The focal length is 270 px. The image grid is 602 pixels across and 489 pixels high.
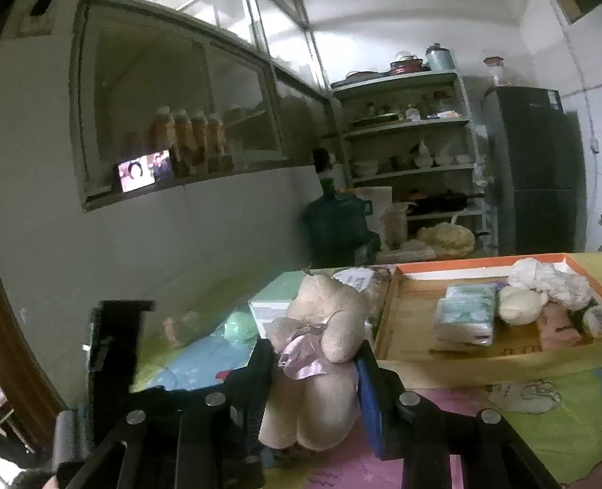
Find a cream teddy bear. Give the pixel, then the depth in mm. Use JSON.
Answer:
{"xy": [321, 327], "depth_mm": 115}

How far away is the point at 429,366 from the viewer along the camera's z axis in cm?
18.6

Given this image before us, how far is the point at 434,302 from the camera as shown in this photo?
12.67 inches

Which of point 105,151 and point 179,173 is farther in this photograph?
point 179,173

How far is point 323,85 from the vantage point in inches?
83.33

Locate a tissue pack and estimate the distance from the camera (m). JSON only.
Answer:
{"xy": [467, 318], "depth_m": 0.196}

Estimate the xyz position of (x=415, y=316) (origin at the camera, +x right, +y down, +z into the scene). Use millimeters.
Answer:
(141, 86, 306)

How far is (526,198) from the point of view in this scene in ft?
4.470

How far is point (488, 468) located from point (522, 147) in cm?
200.4

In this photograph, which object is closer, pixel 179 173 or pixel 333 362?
pixel 333 362

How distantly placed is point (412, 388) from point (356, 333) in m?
0.151

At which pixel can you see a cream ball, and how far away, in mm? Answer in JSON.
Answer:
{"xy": [520, 305], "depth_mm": 198}

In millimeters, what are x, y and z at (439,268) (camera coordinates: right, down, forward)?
(209, 32, 374)

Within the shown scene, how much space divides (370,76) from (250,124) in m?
1.241

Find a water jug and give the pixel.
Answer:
(339, 225)

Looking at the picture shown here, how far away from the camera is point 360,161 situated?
214.8 cm

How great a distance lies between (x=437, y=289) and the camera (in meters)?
0.353

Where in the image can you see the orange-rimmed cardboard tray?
(392, 309)

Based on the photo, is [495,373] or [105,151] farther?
[105,151]

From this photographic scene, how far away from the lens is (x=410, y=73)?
5.231 ft

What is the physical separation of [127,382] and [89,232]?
0.386m

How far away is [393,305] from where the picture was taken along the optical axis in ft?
1.081

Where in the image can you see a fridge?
[538,163]
